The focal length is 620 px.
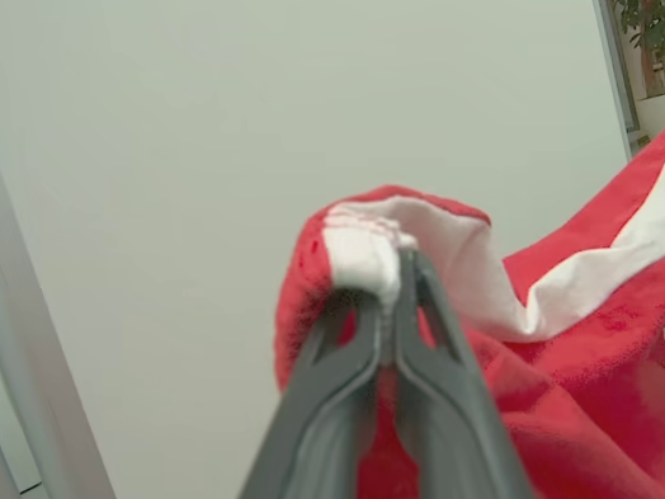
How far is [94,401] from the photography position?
42.9 cm

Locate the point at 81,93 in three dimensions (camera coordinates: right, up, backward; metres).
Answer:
(-0.175, 0.110, -0.440)

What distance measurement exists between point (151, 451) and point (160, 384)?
47 mm

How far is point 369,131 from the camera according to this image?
0.60 metres

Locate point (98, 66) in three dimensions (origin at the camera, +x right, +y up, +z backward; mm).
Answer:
(-166, 131, -447)

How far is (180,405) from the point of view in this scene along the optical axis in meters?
0.47

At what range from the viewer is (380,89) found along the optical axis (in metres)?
0.61

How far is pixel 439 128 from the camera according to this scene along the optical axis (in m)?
0.66

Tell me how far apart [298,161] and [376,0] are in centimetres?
20.2

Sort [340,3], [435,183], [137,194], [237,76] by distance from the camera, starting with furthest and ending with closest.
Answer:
[435,183]
[340,3]
[237,76]
[137,194]

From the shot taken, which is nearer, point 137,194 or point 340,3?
point 137,194

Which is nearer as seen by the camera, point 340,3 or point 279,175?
point 279,175

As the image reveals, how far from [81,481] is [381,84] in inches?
16.98

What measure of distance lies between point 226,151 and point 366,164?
5.80 inches

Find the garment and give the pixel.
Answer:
[633, 396]

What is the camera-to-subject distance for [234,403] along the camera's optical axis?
1.610 feet

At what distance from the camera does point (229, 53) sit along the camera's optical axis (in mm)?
511

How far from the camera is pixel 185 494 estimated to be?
46.3cm
